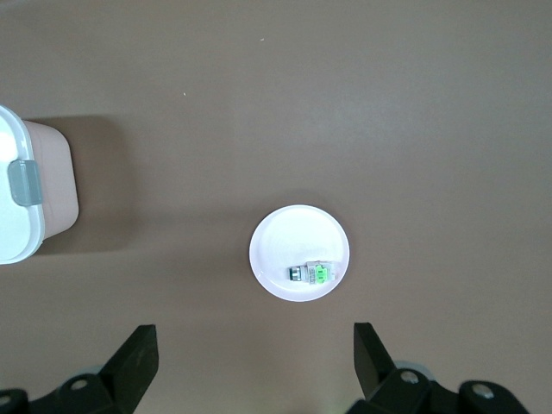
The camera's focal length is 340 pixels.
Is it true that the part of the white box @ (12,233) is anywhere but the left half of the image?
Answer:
no
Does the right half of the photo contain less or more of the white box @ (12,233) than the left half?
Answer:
less
